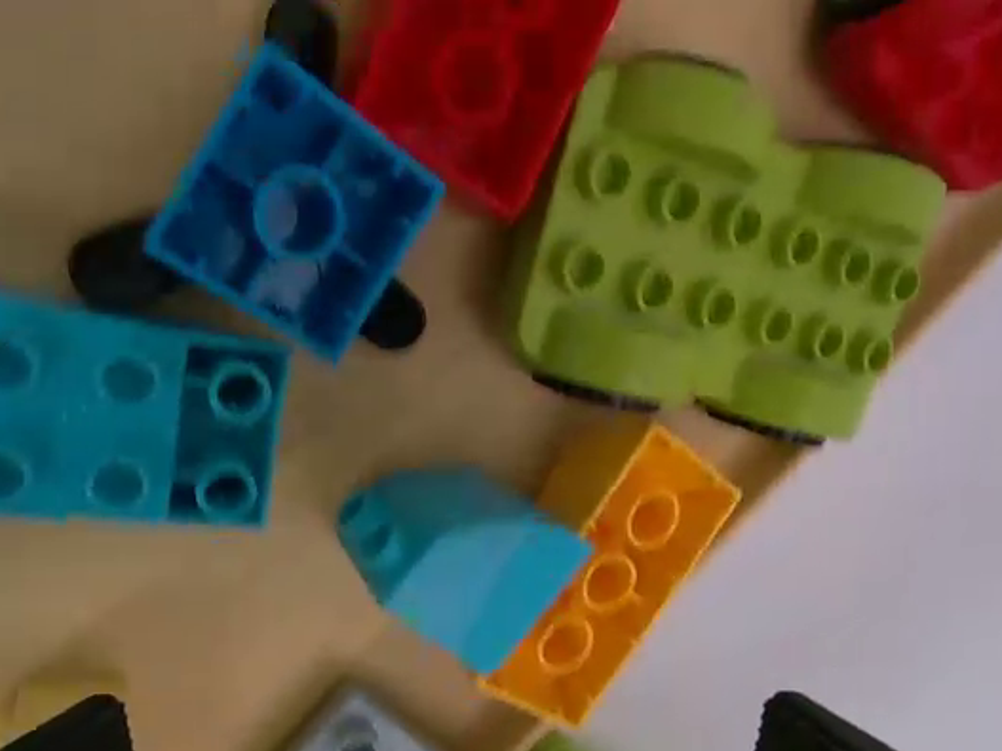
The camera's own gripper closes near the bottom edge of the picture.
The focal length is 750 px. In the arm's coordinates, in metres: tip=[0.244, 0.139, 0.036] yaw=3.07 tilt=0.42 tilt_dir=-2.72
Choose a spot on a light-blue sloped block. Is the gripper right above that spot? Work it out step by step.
Light-blue sloped block: pixel (470, 559)
Where the gripper would land: (357, 588)
Error right in the picture ≈ 0.019 m
Error up in the picture ≈ 0.006 m
Picture right, in the arm's axes = (cos(yaw), sin(yaw)) = (cos(3.07), sin(3.07)) = (-0.997, 0.072)
Picture up, in the arm's axes = (-sin(yaw), cos(yaw)) = (-0.072, -0.997)
Move = error right · picture right + error up · picture up = 0.019 · (-0.997, 0.072) + 0.006 · (-0.072, -0.997) = (-0.019, -0.005) m
New position = tip + move = (0.244, 0.139) + (-0.019, -0.005) = (0.225, 0.134) m
Distance to move = √((-0.019)² + (-0.005)²) = 0.01965 m
Lined up (within 0.02 m)? 0.01965 < 0.02, so yes
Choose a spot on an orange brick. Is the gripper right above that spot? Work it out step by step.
Orange brick: pixel (641, 552)
Where the gripper would land: (357, 588)
Error right in the picture ≈ 0.064 m
Error up in the picture ≈ -0.003 m
Picture right, in the arm's axes = (cos(yaw), sin(yaw)) = (cos(3.07), sin(3.07)) = (-0.997, 0.072)
Picture up, in the arm's axes = (-sin(yaw), cos(yaw)) = (-0.072, -0.997)
Move = error right · picture right + error up · picture up = 0.064 · (-0.997, 0.072) + (-0.003) · (-0.072, -0.997) = (-0.064, 0.008) m
New position = tip + move = (0.244, 0.139) + (-0.064, 0.008) = (0.180, 0.147) m
Distance to move = √((-0.064)² + 0.008²) = 0.064 m
Lined up (within 0.02 m)? 0.064 ≥ 0.02, so no
